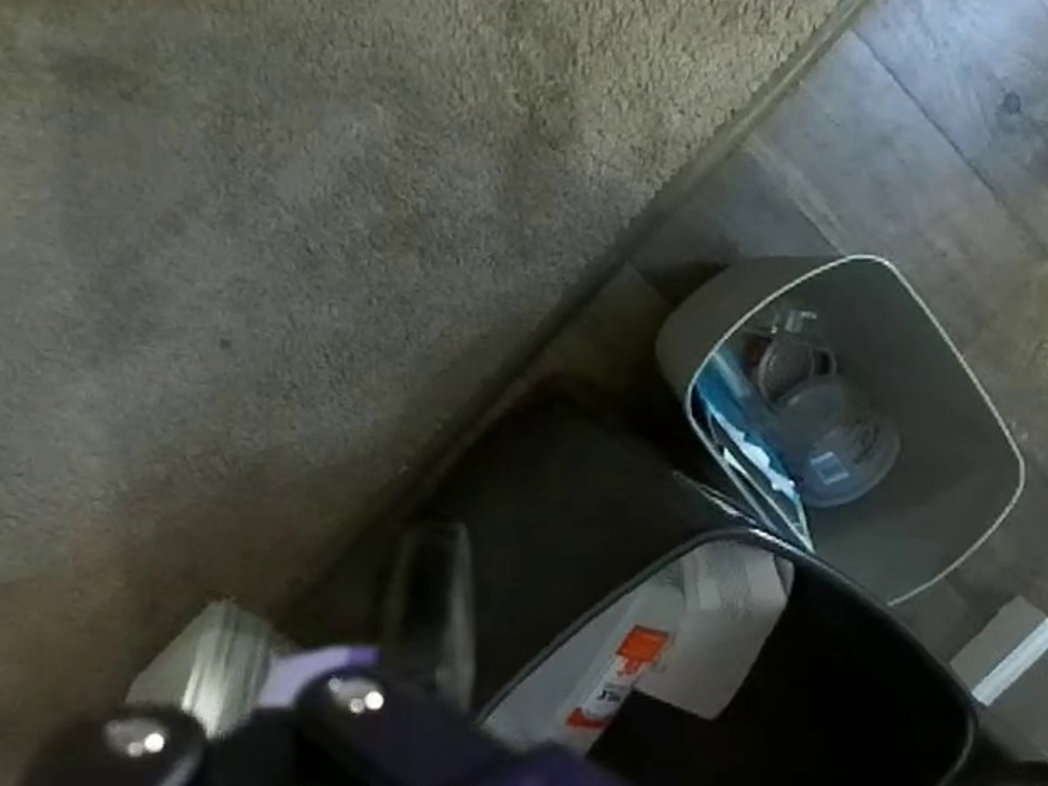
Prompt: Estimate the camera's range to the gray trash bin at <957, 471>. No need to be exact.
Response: ~109 cm

